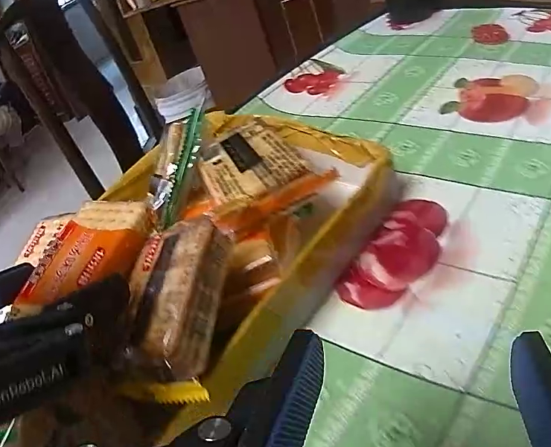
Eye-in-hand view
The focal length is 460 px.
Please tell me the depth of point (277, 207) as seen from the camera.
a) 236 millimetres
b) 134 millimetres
a
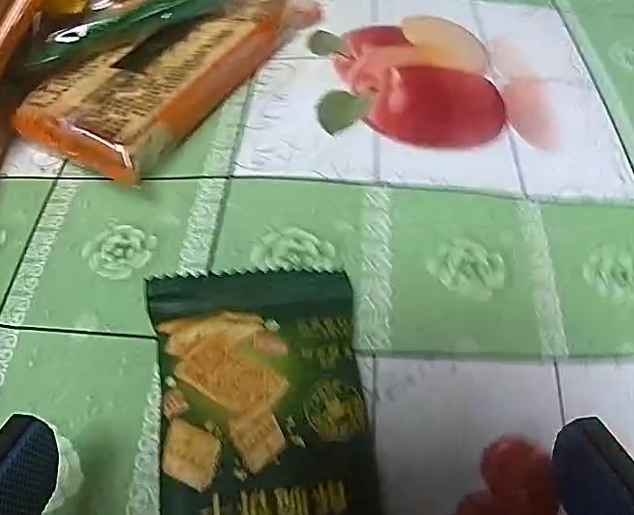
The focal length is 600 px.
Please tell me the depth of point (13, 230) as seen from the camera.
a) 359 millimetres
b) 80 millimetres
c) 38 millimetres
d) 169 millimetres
d
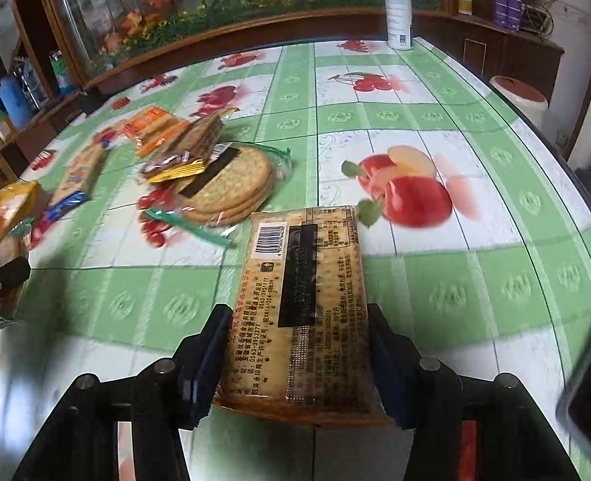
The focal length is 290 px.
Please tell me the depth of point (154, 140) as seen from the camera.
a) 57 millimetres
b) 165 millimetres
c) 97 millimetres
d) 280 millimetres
d
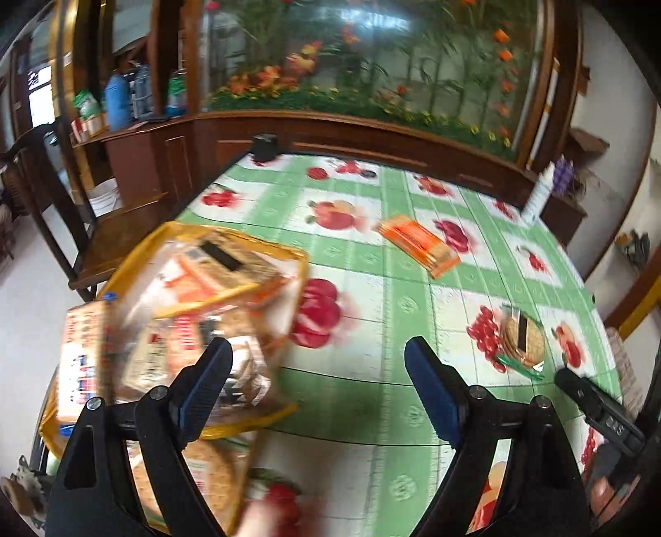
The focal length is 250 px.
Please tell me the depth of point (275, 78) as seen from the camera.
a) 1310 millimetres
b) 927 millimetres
b
